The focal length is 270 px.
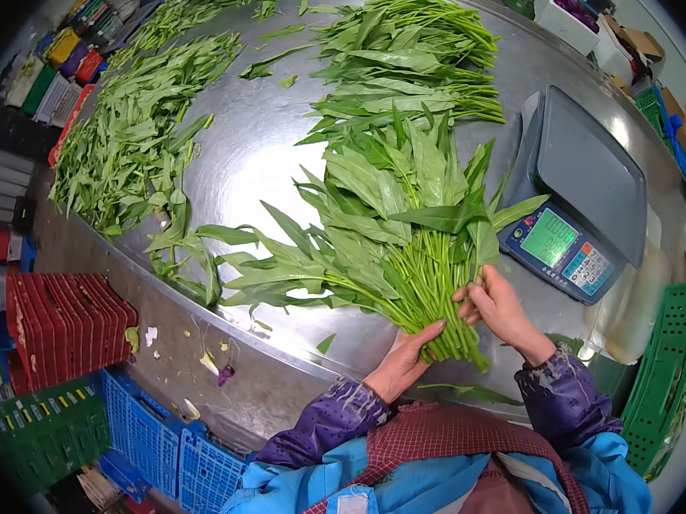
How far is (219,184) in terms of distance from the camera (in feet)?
1.527

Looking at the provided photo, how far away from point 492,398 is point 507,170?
1.434 ft

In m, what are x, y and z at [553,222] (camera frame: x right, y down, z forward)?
(0.349, -0.061, 0.335)

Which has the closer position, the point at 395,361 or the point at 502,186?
the point at 395,361

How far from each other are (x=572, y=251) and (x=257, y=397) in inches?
55.28

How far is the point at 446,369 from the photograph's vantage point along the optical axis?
1.414ft

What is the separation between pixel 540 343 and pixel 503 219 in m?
0.205

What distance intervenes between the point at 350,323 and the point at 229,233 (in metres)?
0.269

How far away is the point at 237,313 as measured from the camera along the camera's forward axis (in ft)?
1.440

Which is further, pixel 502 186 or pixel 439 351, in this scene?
pixel 502 186

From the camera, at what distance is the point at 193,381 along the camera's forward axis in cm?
119.9

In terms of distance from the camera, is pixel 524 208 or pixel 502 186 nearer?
pixel 524 208

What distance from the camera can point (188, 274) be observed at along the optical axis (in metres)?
0.460

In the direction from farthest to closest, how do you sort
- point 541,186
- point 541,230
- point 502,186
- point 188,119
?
point 188,119 → point 502,186 → point 541,230 → point 541,186

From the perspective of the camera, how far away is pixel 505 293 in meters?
0.271

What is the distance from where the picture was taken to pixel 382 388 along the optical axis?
0.330 meters

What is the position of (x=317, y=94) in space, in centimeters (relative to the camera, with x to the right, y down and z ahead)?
(-5.3, -32.8, 45.9)

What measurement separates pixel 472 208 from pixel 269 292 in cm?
34.8

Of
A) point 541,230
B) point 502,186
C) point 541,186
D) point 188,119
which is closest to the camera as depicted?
point 541,186

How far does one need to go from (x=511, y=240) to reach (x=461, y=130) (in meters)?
0.234

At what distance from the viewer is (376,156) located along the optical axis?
37.7 centimetres

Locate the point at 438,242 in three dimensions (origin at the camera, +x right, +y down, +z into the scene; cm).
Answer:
(13.7, -2.1, 36.3)

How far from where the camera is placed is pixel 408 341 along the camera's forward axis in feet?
1.114
